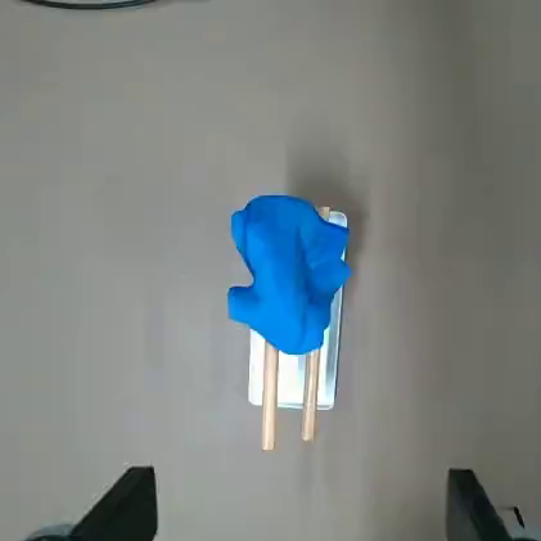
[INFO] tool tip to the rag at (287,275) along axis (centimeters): 27
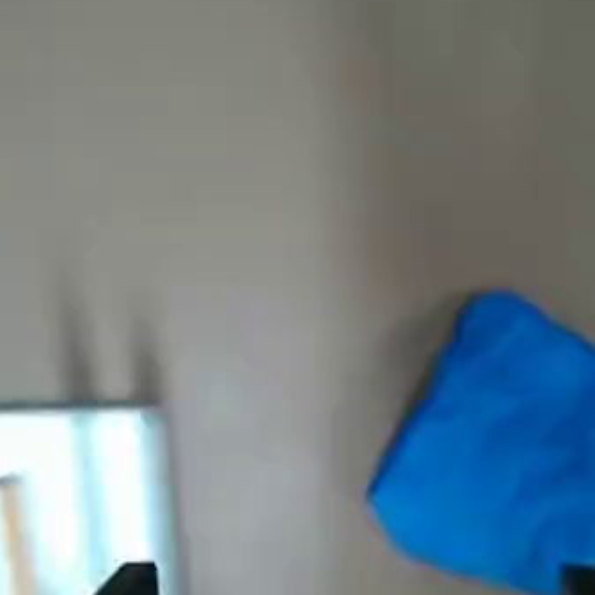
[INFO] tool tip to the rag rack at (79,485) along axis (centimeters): 18
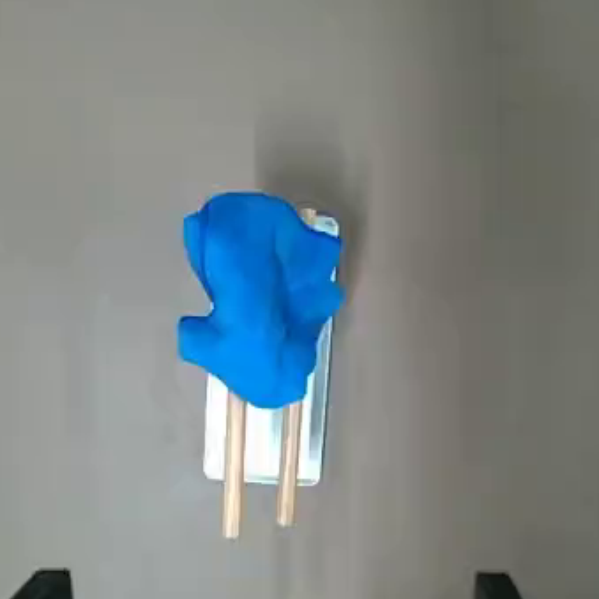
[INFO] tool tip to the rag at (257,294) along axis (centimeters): 28
